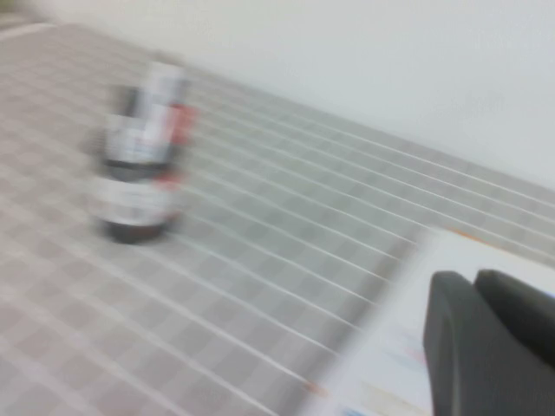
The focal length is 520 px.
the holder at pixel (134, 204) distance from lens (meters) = 0.432
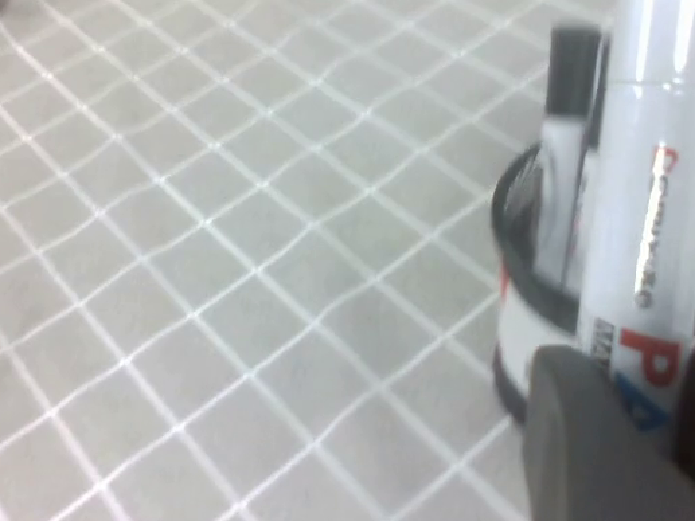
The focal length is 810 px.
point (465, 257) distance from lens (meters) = 0.334
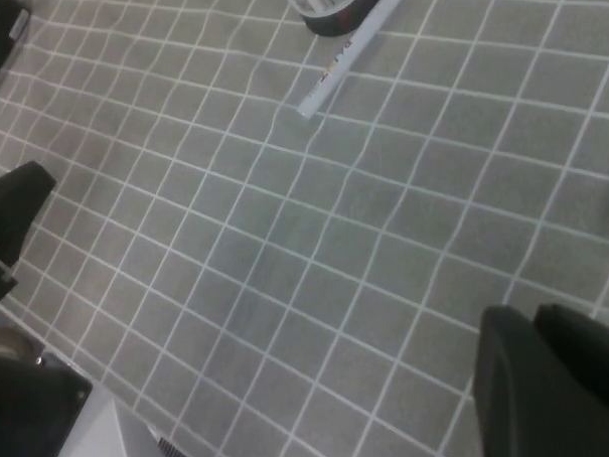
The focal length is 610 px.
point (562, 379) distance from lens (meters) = 0.086
